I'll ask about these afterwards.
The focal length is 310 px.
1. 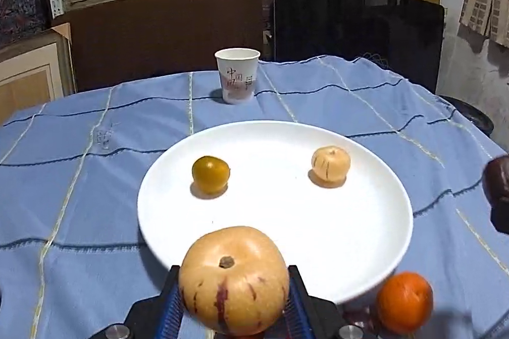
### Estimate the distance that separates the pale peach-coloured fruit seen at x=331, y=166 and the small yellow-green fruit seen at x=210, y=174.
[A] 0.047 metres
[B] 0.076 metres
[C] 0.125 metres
C

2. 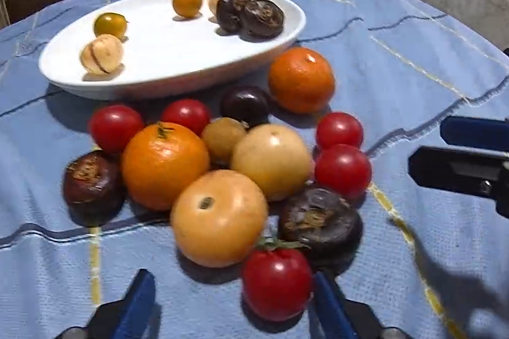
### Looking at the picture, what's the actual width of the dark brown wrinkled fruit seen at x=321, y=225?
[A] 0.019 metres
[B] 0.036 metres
B

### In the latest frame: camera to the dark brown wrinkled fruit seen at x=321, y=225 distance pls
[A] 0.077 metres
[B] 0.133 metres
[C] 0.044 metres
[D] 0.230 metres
B

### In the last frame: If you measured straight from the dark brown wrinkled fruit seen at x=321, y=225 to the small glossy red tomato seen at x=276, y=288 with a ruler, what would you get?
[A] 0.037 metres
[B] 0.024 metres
A

